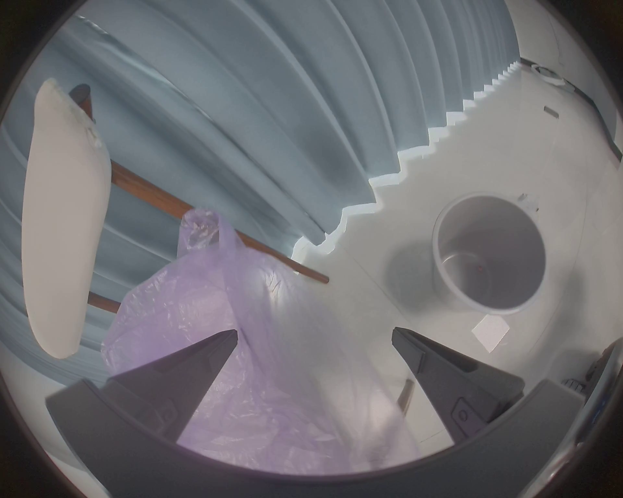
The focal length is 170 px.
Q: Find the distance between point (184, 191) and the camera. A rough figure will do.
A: It's about 13 inches away.
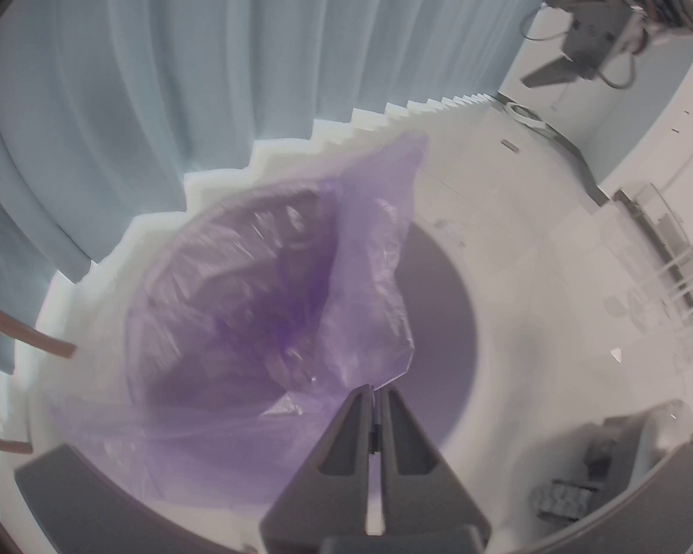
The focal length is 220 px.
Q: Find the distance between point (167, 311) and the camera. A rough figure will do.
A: It's about 5 inches away.
